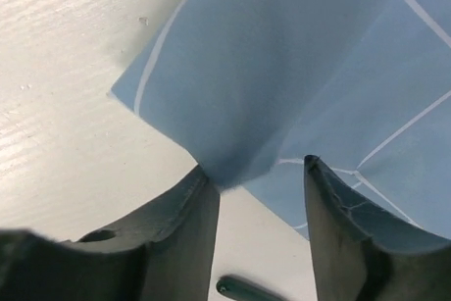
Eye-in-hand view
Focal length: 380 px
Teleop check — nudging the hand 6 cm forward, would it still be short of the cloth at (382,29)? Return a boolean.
False
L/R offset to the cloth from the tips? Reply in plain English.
About 4.8 cm to the right.
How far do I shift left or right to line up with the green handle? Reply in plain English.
For the green handle: 2.4 cm to the left.
